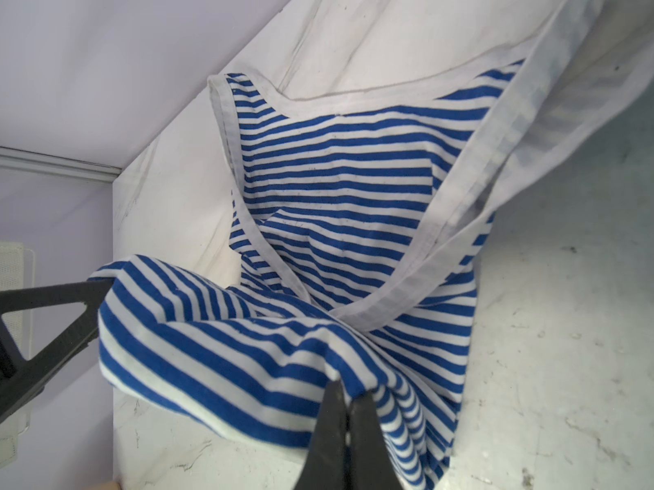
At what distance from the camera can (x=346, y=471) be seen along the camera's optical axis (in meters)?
0.06

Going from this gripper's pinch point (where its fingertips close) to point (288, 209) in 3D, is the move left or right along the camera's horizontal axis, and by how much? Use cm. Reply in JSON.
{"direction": "left", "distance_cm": 3.7}

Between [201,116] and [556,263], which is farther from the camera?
[201,116]

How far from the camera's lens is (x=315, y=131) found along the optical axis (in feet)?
0.69

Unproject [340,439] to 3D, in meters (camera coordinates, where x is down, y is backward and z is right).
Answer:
(0.045, -0.069, 0.004)

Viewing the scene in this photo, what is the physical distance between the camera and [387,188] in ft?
0.54

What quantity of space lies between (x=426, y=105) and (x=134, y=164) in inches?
22.87

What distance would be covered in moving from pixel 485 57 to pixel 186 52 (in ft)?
1.12

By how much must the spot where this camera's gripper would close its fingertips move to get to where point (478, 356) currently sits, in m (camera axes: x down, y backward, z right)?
(0.003, -0.037, 0.069)

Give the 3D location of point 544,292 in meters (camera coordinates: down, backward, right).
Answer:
(0.019, -0.115, 0.096)

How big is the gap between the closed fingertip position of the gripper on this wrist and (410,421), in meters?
0.03

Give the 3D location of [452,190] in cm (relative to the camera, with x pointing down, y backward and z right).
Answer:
(-2.5, -12.9, 6.1)

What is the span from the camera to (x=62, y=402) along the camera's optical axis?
59.0 cm

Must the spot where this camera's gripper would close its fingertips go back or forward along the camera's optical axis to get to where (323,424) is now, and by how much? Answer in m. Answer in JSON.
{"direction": "back", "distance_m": 0.021}

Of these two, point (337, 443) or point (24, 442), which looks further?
point (24, 442)

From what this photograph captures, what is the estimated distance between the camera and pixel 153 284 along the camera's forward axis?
137 mm

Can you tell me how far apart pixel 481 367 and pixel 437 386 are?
2.4 centimetres

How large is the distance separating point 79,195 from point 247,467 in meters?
0.66

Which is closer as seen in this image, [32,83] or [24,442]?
[32,83]

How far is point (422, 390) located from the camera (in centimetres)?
14.1

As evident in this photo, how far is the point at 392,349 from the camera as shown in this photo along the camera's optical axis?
16.0 cm

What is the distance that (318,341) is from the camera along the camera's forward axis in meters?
0.10

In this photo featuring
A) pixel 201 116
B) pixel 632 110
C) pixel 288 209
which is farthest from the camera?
pixel 201 116

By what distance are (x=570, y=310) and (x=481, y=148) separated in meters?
0.07

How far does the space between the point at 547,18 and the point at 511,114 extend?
47mm

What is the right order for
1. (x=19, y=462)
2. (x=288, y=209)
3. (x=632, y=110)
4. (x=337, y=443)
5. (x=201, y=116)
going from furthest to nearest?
(x=19, y=462) → (x=201, y=116) → (x=288, y=209) → (x=632, y=110) → (x=337, y=443)

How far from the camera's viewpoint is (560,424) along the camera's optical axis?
4.38 inches
